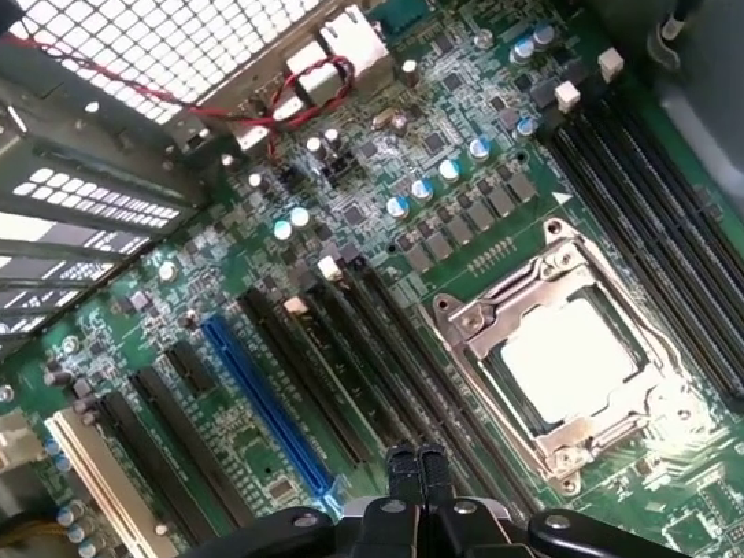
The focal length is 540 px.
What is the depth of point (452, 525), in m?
0.106
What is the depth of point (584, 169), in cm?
22.2
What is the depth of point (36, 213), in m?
0.163
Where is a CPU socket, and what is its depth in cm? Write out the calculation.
Pixel: (573, 369)
Endpoints: (506, 278), (624, 437)
Apparent size = √((624 − 506)² + (437 − 278)²) = 198 px
Actual size ≈ 8.2 cm
Distance = focal length × actual size ÷ apparent size = 540 × 8.2 ÷ 198 = 22.4 cm
